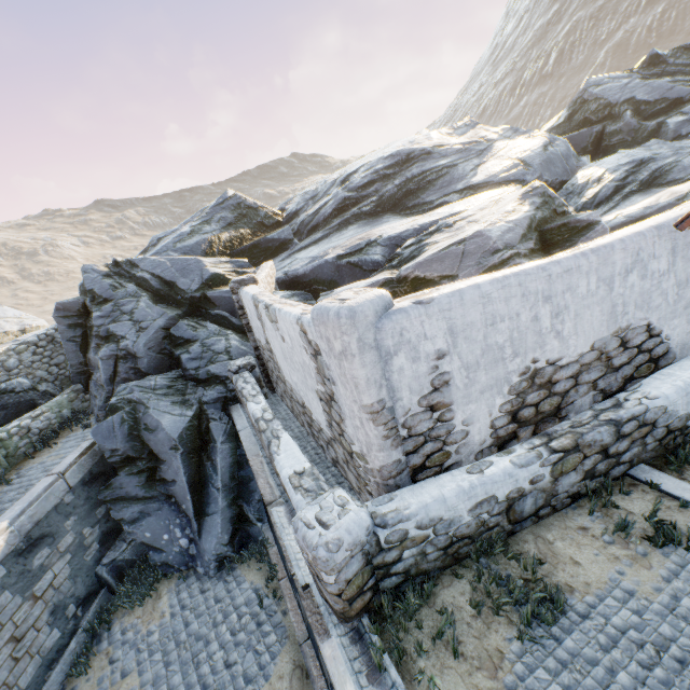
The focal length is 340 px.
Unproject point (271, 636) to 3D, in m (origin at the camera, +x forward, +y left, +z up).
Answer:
(6.98, 1.49, -5.90)

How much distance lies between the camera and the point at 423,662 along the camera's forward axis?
3293 mm

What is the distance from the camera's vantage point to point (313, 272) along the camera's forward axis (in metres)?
12.6

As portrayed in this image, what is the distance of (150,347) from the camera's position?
1011 cm

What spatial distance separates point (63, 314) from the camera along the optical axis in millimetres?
11836

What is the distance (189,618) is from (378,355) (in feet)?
27.3

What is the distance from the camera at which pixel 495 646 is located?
128 inches

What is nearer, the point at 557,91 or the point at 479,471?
the point at 479,471

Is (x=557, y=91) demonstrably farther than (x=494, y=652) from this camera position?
Yes

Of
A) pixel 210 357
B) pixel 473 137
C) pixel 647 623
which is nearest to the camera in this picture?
pixel 647 623

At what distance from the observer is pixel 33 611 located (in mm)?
7121

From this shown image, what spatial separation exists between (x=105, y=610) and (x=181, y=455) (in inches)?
158

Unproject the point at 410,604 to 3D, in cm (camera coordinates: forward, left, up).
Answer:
(367, -69, -276)

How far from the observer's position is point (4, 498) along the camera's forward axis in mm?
8195

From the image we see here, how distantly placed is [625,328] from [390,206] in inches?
537

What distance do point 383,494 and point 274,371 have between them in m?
4.83

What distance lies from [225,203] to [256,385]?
13138mm

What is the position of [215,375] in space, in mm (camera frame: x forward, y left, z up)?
(9820, 3698, -875)

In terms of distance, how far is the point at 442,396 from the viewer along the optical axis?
3.96 m

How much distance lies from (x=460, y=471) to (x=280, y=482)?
323 cm

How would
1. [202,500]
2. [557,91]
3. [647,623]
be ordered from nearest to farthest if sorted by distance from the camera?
[647,623], [202,500], [557,91]

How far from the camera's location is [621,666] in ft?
9.57
